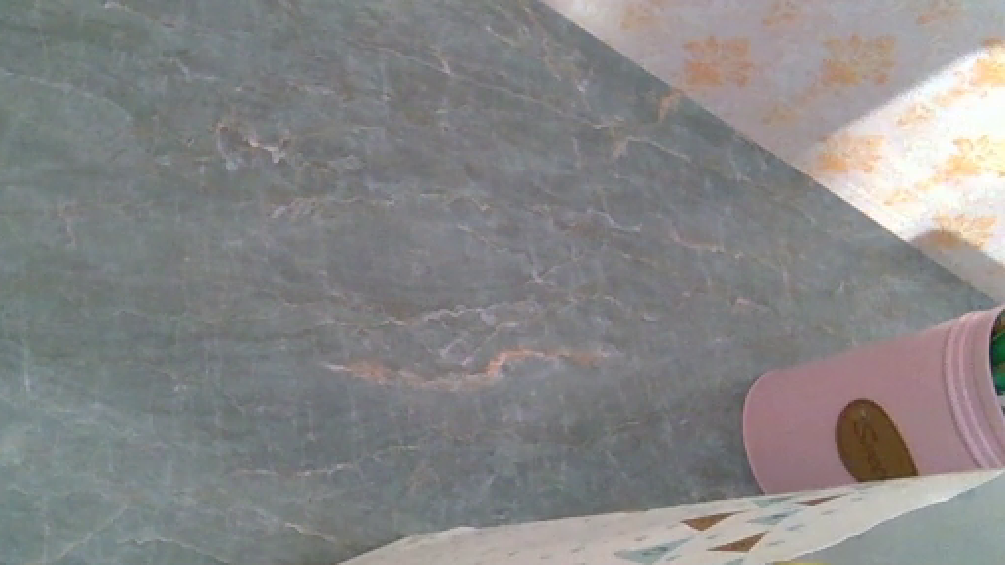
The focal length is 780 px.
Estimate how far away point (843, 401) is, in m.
0.451
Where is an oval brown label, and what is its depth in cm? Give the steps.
Position in the image: (875, 452)
Endpoints: (843, 459), (897, 432)
Size in pixels = sqrt((897 - 843)^2 + (459 - 432)^2) = 60 px
True size: about 3.3 cm
Distance = focal length * true size / size in pixels = 780 * 3.3 / 60 = 42.9 cm
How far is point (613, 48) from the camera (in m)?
0.571
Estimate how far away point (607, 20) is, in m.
0.553
